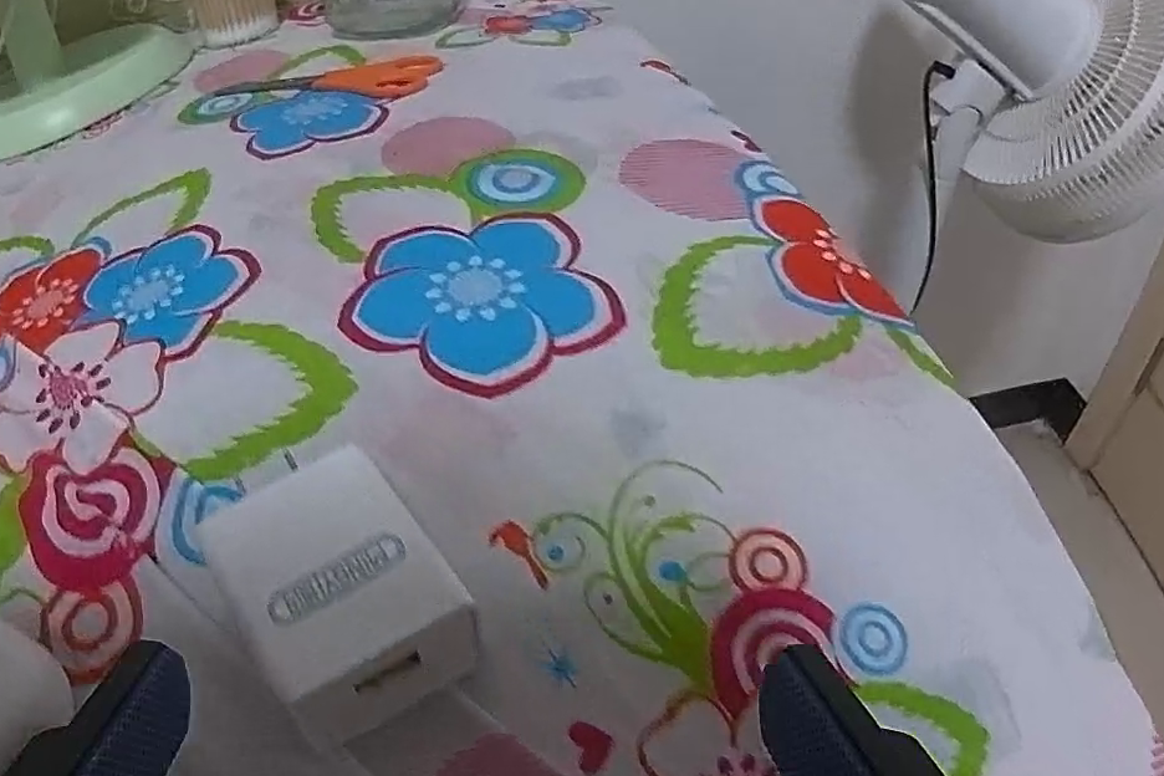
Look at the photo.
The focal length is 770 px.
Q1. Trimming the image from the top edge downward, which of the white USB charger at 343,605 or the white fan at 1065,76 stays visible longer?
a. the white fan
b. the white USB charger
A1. b

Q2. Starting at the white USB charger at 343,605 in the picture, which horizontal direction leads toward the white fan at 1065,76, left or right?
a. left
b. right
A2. b

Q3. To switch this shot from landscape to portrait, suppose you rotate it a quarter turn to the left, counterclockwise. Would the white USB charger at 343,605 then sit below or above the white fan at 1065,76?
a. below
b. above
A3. a

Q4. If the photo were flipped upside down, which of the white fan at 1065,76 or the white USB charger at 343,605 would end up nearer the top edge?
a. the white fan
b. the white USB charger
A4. b

